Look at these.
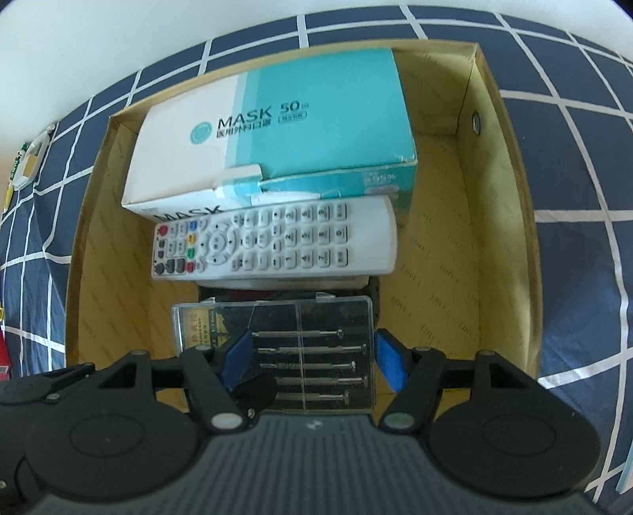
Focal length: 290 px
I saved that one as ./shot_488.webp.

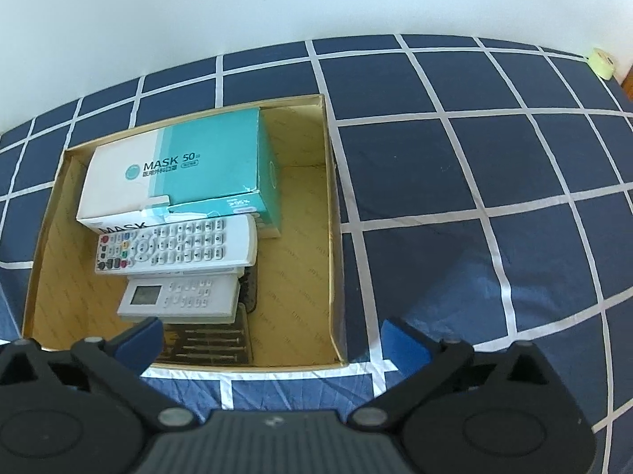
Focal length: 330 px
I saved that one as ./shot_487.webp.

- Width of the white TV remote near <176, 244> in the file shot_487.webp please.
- I'd say 0.050 meters.
